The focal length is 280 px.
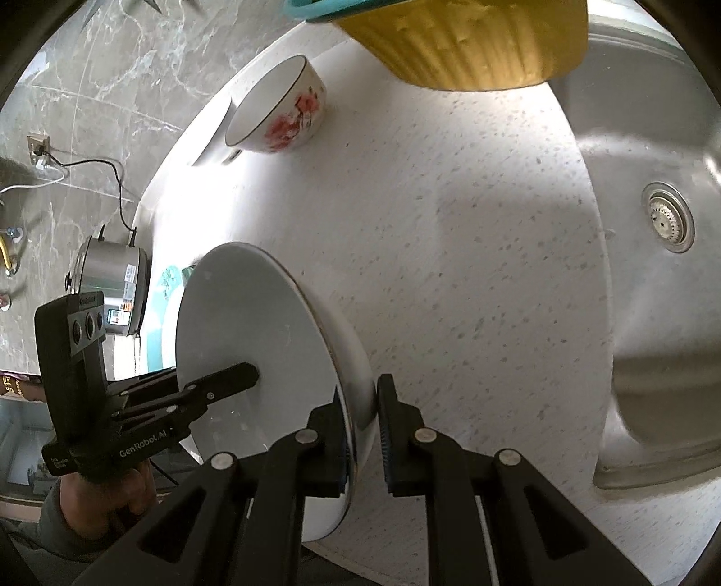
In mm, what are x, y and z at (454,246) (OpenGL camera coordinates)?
(50, 37, -144)

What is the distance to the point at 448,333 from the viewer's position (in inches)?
5.56

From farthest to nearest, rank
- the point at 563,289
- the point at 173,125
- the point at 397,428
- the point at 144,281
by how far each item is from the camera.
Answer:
the point at 144,281 → the point at 173,125 → the point at 563,289 → the point at 397,428

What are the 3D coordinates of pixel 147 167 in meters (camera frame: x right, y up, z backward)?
(-0.574, 0.385, -0.490)

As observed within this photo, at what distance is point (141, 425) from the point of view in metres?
0.09

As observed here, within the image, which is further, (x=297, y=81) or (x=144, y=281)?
(x=144, y=281)

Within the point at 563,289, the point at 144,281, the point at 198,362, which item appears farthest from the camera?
the point at 144,281

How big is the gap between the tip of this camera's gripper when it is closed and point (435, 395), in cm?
4.1

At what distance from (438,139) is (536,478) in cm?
19.0

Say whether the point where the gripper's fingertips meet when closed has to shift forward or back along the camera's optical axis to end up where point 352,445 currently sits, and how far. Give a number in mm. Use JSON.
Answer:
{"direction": "back", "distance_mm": 50}

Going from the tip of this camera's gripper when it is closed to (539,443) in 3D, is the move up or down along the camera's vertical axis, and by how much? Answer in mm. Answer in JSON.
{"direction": "down", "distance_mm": 28}

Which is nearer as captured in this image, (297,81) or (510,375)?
(510,375)

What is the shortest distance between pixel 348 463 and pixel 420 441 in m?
0.02

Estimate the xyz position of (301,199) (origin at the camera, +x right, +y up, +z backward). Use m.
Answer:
(-0.053, 0.097, -0.220)

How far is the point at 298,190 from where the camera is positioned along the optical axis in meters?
0.23

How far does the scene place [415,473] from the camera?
0.07 m

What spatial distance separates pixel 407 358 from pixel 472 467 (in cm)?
8.9

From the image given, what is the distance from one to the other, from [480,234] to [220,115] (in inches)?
16.77

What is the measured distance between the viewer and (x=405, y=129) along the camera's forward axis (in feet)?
0.56

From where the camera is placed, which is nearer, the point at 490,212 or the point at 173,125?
the point at 490,212

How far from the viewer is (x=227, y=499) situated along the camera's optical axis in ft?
0.17

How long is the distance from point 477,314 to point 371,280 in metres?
0.07

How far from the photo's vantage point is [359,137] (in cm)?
19.3

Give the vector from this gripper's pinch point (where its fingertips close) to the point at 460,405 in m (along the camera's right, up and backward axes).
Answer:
(0.050, -0.012, -0.003)

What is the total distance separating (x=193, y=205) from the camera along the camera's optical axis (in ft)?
1.32

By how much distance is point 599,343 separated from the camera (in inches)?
3.74

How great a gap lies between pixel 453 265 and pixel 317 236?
0.352 feet
